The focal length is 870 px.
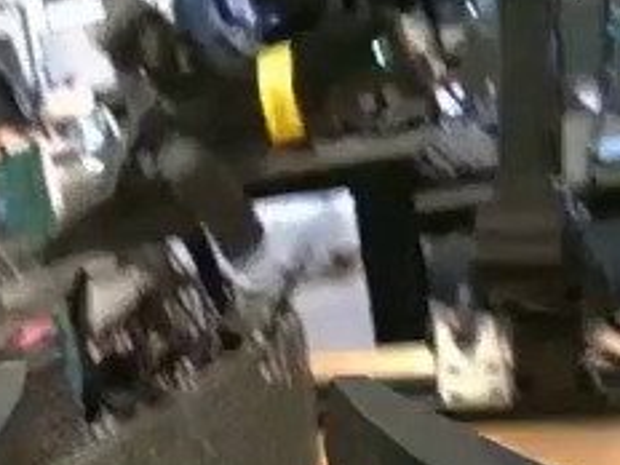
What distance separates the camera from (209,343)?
58.1cm

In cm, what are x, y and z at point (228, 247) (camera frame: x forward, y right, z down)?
(39.5, -3.8, 0.7)

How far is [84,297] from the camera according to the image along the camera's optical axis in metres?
0.52

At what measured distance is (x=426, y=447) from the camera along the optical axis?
86 mm

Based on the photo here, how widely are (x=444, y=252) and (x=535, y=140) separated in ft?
1.78

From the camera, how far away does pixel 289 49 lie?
431mm

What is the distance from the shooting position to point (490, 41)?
0.68 meters

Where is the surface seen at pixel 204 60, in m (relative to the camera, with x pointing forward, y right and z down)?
(0.422, -0.052, -0.084)

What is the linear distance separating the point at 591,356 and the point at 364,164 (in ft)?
1.90

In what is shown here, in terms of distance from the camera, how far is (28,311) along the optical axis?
50.2 cm

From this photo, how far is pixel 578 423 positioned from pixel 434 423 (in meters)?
0.63

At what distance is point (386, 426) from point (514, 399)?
63.8cm

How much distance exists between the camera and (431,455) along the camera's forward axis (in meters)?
0.08

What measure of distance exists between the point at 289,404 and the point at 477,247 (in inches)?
7.85

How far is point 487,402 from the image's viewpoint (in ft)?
2.30

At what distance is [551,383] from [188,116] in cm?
40.3

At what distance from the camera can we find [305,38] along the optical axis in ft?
1.42

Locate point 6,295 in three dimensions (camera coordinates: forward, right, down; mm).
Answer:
(494, -180, 37)
